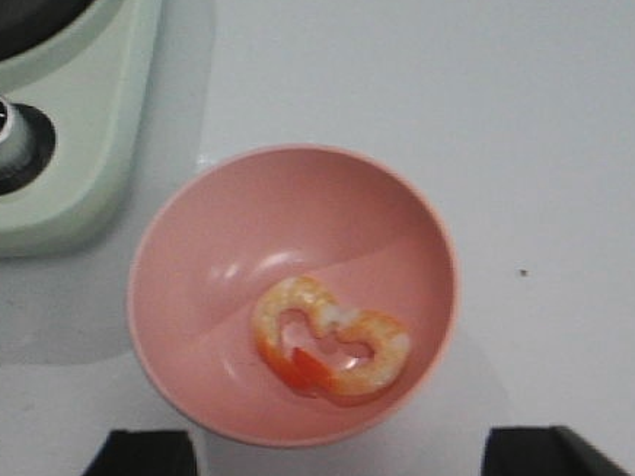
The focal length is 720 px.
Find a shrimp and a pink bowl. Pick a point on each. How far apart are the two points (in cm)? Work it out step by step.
Shrimp: pixel (377, 331), depth ≈ 31.9 cm
Pink bowl: pixel (280, 211), depth ≈ 33.3 cm
Difference in the image plane ≈ 7.0 cm
Depth difference = 33.3 − 31.9 = 1.4 cm
Total distance = √(difference in the image plane² + depth difference²) = √(7.0² + 1.4²) = 7.1 cm
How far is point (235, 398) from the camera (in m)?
0.314
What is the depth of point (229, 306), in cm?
33.6
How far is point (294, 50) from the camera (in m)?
0.420
